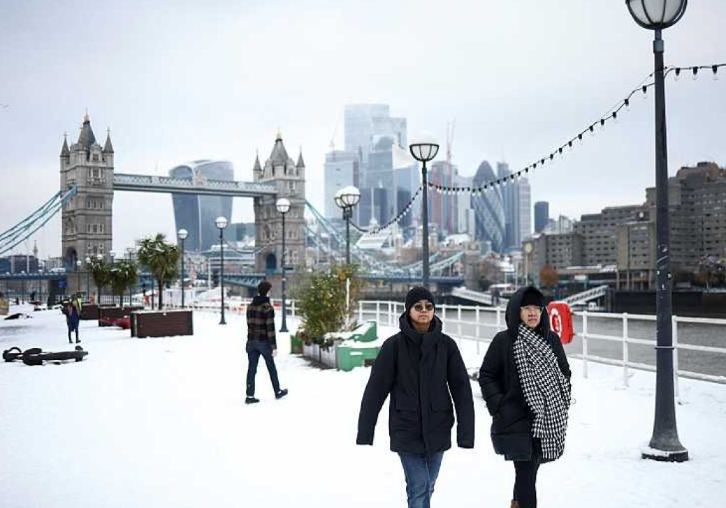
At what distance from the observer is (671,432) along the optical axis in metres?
6.62

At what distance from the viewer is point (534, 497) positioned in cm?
436

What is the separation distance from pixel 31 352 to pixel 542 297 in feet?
45.0

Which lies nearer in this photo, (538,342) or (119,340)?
(538,342)

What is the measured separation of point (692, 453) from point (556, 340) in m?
3.09

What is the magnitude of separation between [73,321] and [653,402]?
53.1ft

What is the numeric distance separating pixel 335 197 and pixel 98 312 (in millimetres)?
21781

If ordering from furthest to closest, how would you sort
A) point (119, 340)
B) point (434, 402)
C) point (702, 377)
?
point (119, 340) > point (702, 377) > point (434, 402)

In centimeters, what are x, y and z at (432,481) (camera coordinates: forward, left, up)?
(432, -41, -134)

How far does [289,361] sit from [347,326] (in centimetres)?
142

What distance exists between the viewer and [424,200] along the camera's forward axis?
11245 millimetres

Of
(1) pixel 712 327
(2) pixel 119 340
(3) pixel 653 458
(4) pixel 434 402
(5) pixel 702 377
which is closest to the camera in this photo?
(4) pixel 434 402

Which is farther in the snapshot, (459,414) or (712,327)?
(712,327)

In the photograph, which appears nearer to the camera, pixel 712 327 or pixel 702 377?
pixel 702 377

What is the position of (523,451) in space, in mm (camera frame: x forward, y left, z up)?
(4283, -931, -1150)

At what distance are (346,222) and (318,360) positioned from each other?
623cm

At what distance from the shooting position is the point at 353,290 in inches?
640

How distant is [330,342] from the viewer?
14.1 m

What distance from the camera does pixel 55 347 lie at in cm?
1937

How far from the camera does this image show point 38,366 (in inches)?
585

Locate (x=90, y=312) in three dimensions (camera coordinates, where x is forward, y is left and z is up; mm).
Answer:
(37249, 14036, -3002)

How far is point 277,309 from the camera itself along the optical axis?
143ft

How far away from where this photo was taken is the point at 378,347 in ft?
45.4
